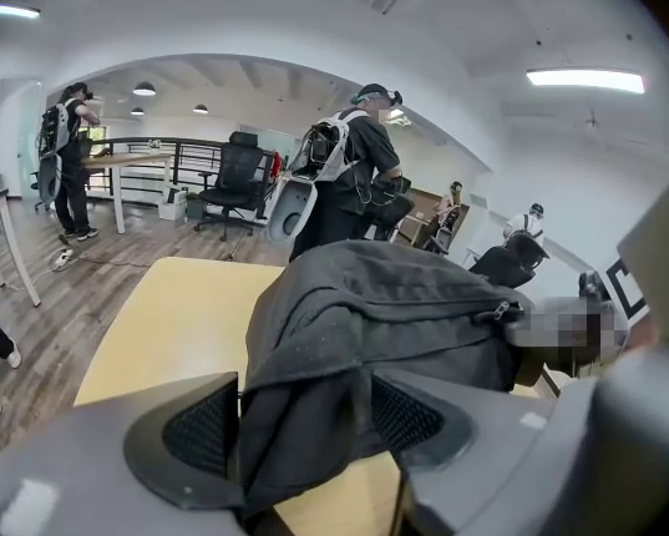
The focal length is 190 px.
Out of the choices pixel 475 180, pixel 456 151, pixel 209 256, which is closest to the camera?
pixel 209 256

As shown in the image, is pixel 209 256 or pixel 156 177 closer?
pixel 209 256

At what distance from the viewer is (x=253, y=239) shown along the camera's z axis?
2040 mm

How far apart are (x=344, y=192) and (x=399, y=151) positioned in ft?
18.26

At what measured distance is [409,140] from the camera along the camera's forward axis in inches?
195.76

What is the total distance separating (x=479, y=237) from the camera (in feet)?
10.21

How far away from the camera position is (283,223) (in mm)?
1254

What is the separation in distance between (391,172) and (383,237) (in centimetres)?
99.2

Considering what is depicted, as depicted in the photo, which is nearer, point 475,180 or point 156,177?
point 156,177

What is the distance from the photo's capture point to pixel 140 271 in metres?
1.00

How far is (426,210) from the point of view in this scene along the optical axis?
433.2 centimetres

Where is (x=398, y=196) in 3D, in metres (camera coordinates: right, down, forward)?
(0.598, -0.671, 1.696)

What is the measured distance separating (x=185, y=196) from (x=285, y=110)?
5.09 metres

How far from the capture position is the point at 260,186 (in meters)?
2.38

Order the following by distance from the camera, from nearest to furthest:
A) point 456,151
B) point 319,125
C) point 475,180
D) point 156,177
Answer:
point 319,125 → point 156,177 → point 475,180 → point 456,151

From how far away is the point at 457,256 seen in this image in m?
3.47

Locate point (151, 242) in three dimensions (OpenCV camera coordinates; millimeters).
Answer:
(-1777, -291, 1347)

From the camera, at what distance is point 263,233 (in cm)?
227.9

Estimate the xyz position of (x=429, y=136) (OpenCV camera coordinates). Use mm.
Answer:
(2550, -3476, 4270)

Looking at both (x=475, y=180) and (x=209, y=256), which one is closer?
(x=209, y=256)

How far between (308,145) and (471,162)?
13.562 feet

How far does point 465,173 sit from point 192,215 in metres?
5.09

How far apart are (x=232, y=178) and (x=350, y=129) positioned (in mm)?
1639
